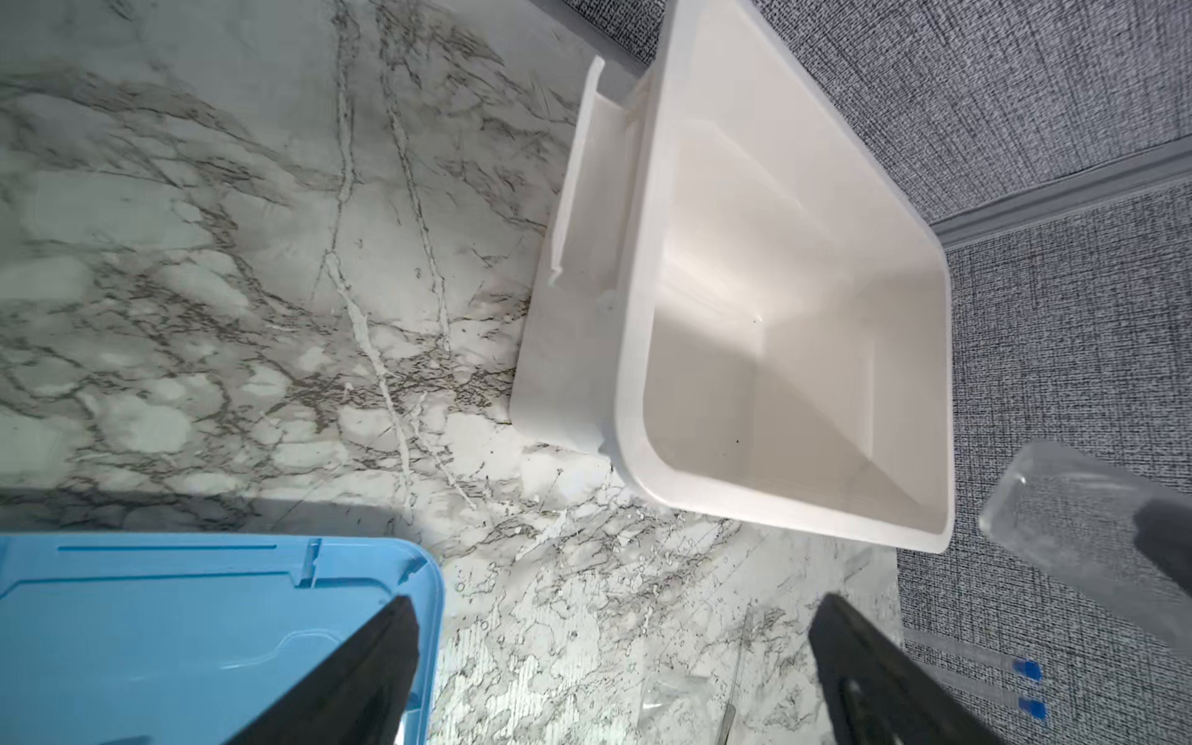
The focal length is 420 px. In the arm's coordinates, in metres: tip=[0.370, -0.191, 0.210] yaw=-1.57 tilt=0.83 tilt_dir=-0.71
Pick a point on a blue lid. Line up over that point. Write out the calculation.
Blue lid: pixel (159, 632)
Spot straight below the gripper: (416, 508)
Gap right in the picture: about -0.105 m
Gap up in the picture: about -0.039 m
Picture right, in the arm's axes = (cos(yaw), sin(yaw)) = (cos(-1.57), sin(-1.57)) = (0.001, -1.000)
Picture up, in the arm's axes = (-sin(yaw), cos(yaw)) = (1.000, 0.001)
Move = gap right * picture right + gap up * picture up = -0.105 * (0.001, -1.000) + (-0.039) * (1.000, 0.001) = (-0.039, 0.105) m
Goal = tip + move = (0.370, -0.191) + (-0.039, 0.105) = (0.331, -0.086) m
Length of the move = sqrt((-0.039)^2 + 0.105^2) = 0.112 m
Lined up before the move (within 0.02 m)? 0.112 >= 0.02, so no
